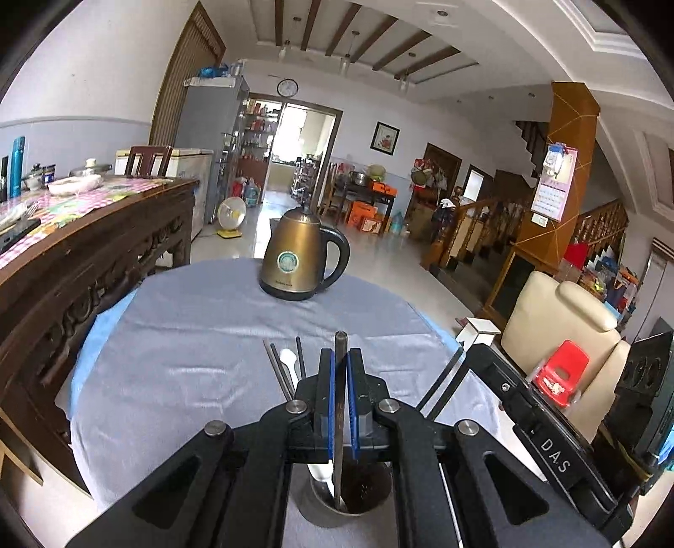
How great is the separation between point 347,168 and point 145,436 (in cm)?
477.1

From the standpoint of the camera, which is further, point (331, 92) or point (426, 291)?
point (331, 92)

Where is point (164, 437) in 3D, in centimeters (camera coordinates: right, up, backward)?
(-22.7, -19.5, -24.3)

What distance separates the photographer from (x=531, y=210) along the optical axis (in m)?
1.76

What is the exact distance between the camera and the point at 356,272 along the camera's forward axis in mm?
2614

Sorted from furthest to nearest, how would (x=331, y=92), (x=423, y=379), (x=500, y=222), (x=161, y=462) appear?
(x=331, y=92)
(x=500, y=222)
(x=423, y=379)
(x=161, y=462)

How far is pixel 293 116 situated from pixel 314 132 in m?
0.52

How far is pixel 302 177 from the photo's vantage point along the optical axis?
463.5 centimetres

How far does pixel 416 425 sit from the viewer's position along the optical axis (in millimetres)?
70

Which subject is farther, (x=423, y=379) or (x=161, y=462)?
(x=423, y=379)

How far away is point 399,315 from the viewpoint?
716 mm

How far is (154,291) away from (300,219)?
0.39 meters

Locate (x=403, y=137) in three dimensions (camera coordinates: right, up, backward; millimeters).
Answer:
(1295, 2952, -4277)

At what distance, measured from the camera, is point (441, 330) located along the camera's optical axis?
0.71m

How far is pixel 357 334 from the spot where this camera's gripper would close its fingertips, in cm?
45.7

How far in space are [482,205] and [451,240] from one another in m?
0.70

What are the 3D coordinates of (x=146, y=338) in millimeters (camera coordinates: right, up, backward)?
(-350, -90, -376)

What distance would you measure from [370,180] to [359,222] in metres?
0.76

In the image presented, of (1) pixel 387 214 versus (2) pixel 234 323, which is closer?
(2) pixel 234 323

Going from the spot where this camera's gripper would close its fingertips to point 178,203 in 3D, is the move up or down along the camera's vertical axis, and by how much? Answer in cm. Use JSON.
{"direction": "up", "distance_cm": 32.2}

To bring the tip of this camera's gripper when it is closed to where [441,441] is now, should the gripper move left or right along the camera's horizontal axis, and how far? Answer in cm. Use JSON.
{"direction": "right", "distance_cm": 3.4}

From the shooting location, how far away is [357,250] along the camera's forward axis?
130.65 inches

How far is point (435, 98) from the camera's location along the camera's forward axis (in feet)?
10.86

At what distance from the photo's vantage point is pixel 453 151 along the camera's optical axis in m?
4.55

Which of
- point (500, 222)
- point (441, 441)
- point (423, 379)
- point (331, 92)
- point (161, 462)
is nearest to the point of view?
point (441, 441)

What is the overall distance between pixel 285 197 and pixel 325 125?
5.313 ft

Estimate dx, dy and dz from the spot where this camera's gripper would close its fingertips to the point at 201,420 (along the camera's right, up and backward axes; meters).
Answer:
(-0.186, -0.147, -0.160)
